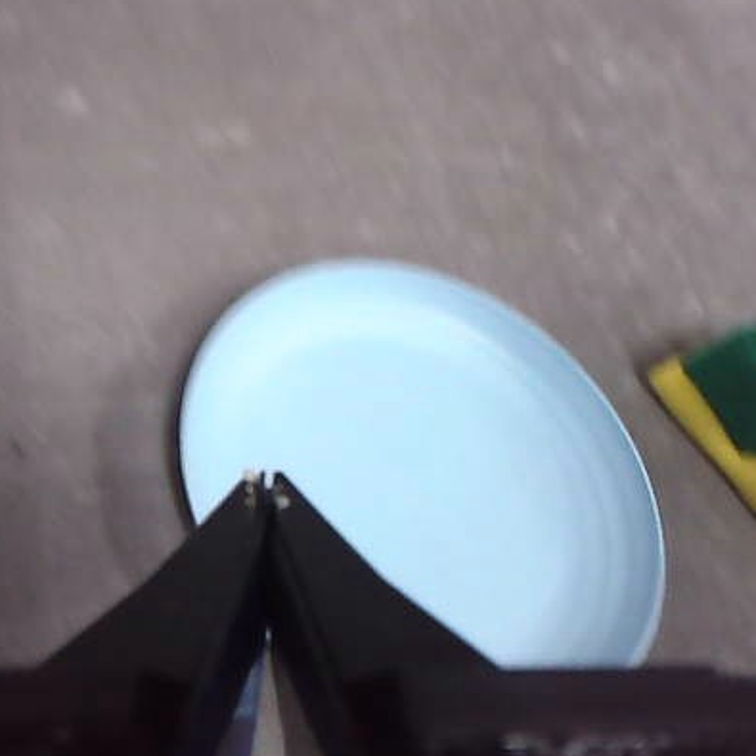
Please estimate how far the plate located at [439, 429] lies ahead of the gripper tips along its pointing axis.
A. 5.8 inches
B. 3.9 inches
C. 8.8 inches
C. 8.8 inches
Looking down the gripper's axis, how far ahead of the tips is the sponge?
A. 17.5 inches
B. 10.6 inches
B. 10.6 inches
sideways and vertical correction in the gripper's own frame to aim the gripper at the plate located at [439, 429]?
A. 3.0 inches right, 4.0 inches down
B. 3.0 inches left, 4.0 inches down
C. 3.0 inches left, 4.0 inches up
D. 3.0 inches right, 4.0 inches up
A. 3.0 inches right, 4.0 inches down
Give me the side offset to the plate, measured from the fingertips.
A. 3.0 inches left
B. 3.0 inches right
B. 3.0 inches right
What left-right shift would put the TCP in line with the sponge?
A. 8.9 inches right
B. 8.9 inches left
A. 8.9 inches right
